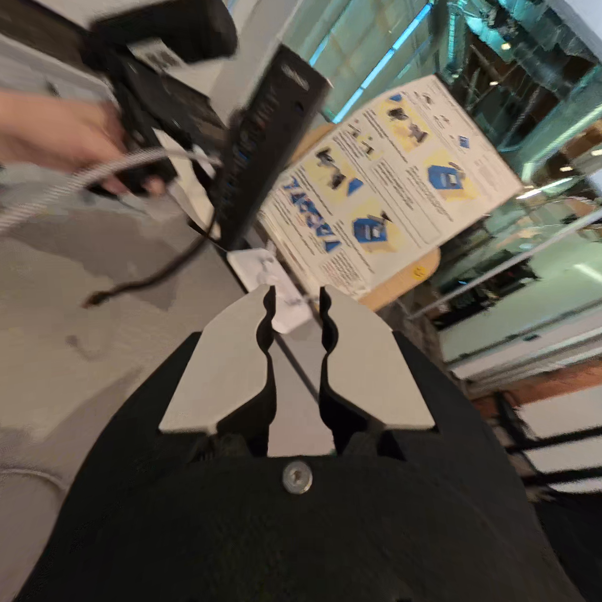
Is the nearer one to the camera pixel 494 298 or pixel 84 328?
pixel 84 328

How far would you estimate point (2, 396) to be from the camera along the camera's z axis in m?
0.24

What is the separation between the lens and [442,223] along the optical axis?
430 millimetres

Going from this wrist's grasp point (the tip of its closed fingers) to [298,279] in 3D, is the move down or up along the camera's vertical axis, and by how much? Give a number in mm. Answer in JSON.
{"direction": "up", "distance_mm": 34}

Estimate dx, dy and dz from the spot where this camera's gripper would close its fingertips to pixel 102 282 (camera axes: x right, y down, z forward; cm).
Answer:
(-27.9, -2.0, 21.1)

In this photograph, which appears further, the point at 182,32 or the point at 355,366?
the point at 182,32

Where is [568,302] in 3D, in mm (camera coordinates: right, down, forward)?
(3428, 14, 3239)

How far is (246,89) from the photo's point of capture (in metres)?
2.78

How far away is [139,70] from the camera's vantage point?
0.676ft

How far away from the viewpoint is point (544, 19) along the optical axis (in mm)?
2297

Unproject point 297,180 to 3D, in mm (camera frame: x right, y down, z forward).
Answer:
(-6, -230, 481)

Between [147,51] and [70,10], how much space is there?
300.0cm

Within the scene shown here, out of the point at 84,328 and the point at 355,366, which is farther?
the point at 84,328

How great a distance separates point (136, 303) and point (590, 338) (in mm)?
4948

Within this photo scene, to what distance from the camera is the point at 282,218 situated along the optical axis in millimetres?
485

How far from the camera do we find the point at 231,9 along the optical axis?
2.43m

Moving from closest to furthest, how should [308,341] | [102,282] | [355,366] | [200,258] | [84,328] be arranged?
1. [355,366]
2. [84,328]
3. [102,282]
4. [200,258]
5. [308,341]

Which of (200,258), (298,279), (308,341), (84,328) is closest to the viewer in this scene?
(84,328)

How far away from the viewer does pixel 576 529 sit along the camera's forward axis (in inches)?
70.94

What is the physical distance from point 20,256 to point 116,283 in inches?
3.88

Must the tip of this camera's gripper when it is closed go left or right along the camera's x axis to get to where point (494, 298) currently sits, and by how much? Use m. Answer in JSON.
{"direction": "right", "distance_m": 3.299}

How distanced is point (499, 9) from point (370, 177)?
430.2cm

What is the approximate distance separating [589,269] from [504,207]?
188.9 cm

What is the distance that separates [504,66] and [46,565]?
20.251 ft

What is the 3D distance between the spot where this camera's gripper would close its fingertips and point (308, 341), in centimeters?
47.9

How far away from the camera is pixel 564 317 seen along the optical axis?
10.404ft

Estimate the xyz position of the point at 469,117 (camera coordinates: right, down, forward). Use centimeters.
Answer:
(32.3, -35.3, 48.5)
